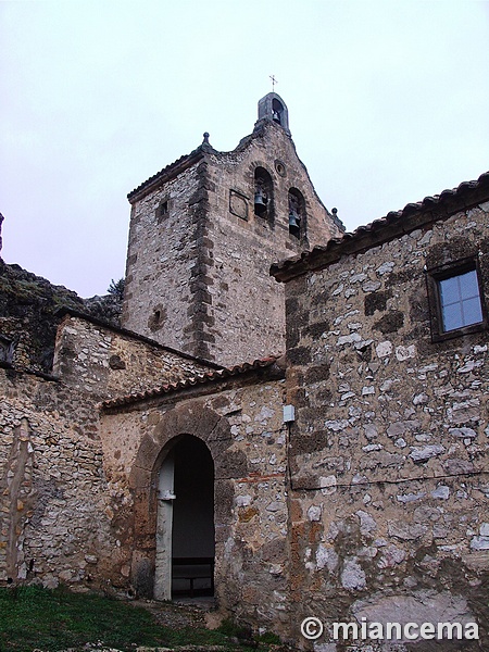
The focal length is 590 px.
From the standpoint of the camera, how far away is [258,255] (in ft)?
47.6

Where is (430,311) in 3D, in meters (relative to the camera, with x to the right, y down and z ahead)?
(1.94, -0.15, 6.15)

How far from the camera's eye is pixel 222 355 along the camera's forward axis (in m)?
12.7

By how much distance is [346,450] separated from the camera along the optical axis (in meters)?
6.40

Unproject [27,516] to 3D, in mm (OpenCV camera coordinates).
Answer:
(-3037, 2672, 8289)

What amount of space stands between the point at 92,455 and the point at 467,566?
5.99 m

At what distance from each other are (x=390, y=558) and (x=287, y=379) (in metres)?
2.34

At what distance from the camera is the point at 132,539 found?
8586 millimetres

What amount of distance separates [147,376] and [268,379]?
12.5 feet

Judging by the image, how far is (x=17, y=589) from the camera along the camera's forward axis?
760 centimetres

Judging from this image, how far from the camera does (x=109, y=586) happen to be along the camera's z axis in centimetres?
860

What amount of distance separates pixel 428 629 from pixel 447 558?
66cm

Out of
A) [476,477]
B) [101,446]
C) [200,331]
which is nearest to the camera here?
[476,477]

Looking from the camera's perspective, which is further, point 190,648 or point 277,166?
point 277,166

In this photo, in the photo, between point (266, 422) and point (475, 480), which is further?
point (266, 422)

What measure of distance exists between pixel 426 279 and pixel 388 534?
2630 mm

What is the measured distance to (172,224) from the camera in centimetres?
1458

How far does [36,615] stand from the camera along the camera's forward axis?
6469 millimetres

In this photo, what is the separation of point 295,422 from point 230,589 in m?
2.13

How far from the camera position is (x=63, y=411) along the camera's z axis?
916cm

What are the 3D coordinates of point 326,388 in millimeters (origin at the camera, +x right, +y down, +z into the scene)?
(941, 717, 6789)

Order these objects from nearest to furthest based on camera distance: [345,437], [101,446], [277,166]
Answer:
[345,437]
[101,446]
[277,166]

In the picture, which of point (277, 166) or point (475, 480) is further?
point (277, 166)
